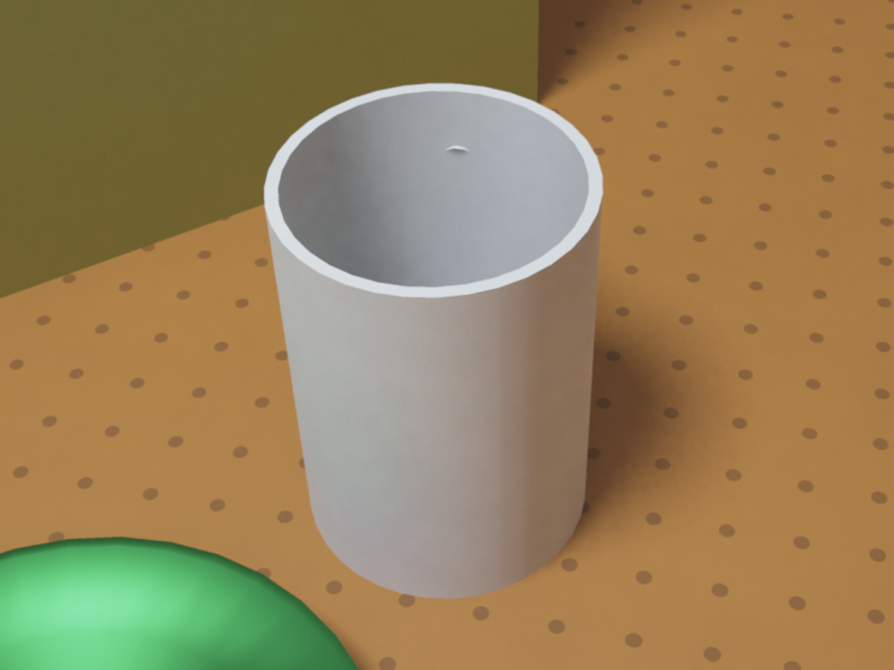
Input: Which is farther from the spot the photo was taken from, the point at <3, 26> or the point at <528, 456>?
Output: That's the point at <3, 26>.
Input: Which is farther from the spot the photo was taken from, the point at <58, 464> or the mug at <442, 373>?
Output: That's the point at <58, 464>.
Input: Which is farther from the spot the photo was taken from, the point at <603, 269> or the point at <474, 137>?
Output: That's the point at <603, 269>.
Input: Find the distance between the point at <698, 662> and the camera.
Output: Estimated at 35.2 centimeters.
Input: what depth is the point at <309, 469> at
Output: About 36.6 centimeters.
